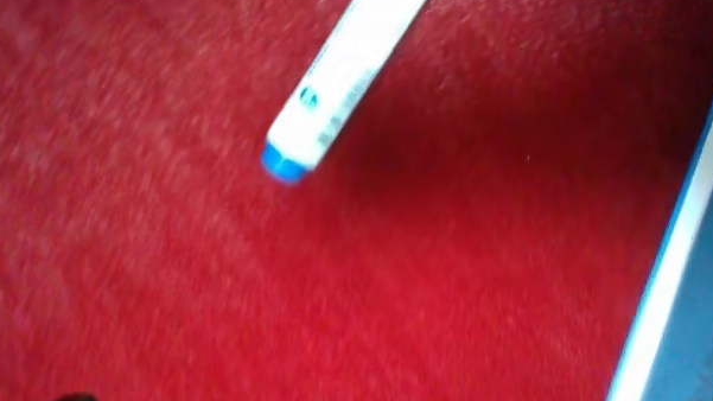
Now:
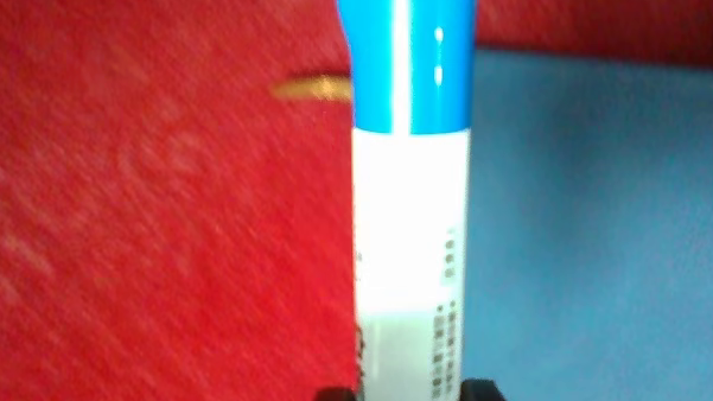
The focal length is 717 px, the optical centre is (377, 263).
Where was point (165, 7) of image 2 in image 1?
out of view
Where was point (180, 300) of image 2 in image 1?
[435, 248]
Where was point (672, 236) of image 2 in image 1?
out of view
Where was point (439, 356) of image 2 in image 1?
moved
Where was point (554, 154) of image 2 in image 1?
out of view
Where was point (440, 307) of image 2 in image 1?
moved
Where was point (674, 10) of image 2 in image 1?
out of view
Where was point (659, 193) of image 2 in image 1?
out of view
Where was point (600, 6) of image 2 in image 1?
out of view
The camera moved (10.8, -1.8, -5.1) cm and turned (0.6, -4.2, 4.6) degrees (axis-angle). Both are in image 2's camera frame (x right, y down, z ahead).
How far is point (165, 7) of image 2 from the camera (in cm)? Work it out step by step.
Match in image 1: out of view, so can't triangulate
Depth ~ 23.9 cm
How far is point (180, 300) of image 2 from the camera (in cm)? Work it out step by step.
Match in image 1: (435, 248)
Lens distortion: small
Corrected for the turn = (435, 248) rotated by (-0.6, 4.2, -4.6) degrees = (487, 249)
Shift in x = 487 - 180 = 307 px
Pixels from centre = 487 - 377 = 110 px
Depth = (focal length * move right - pixels from centre * move ahead) / shift = (717 * 10.8 - 110 * (-5.1)) / 307 = (7743.6 - (-561)) / 307 = 8304.6 / 307 = 27.1 cm
